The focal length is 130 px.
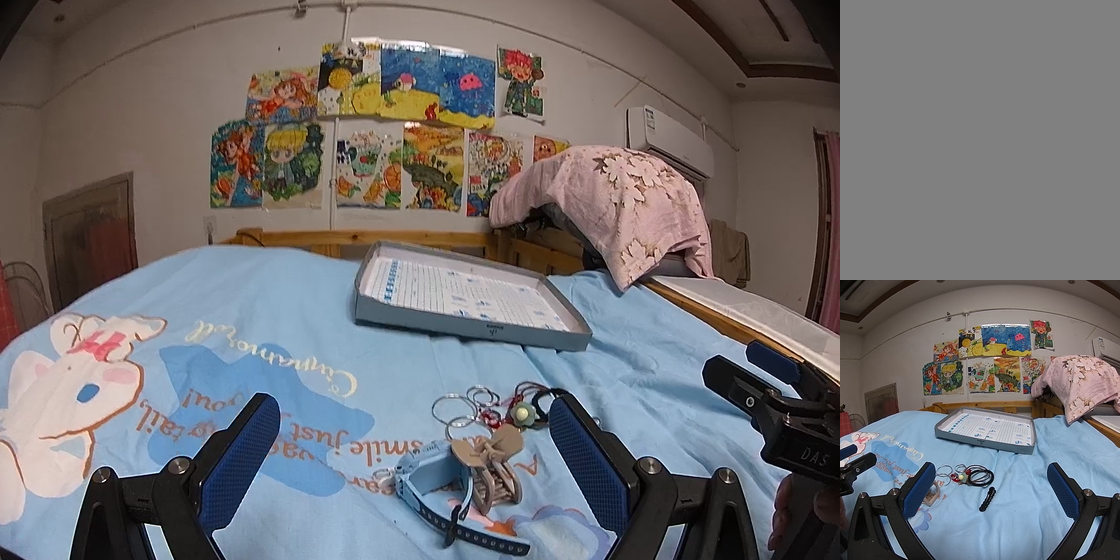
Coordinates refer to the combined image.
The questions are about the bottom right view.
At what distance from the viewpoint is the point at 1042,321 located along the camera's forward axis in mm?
1014

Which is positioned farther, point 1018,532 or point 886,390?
point 886,390

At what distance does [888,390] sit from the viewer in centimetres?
151.7

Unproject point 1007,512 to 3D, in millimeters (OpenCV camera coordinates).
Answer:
(43, 153, 178)

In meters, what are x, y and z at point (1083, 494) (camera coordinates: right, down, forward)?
(0.060, 0.044, 0.051)

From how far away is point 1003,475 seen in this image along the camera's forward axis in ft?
0.91

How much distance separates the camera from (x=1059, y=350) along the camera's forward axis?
1.07 meters

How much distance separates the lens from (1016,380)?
1236 mm

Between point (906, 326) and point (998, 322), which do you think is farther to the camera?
point (906, 326)

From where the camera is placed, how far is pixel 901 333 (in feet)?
4.22

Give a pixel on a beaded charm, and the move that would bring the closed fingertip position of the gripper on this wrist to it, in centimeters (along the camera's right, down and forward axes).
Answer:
[960, 477], offset (-5.5, 8.5, 14.5)

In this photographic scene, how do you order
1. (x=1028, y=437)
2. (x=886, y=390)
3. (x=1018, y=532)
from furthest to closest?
(x=886, y=390)
(x=1028, y=437)
(x=1018, y=532)

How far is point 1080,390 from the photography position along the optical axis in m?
0.44

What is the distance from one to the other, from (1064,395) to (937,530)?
676 millimetres

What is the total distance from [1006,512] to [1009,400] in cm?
120.2

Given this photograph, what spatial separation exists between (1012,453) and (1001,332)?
126.2 centimetres

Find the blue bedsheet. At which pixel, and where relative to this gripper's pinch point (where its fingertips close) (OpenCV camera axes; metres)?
(1065, 452), offset (0.216, 0.045, 0.167)

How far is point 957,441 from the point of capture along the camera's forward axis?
45.6 centimetres

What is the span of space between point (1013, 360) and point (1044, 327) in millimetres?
565
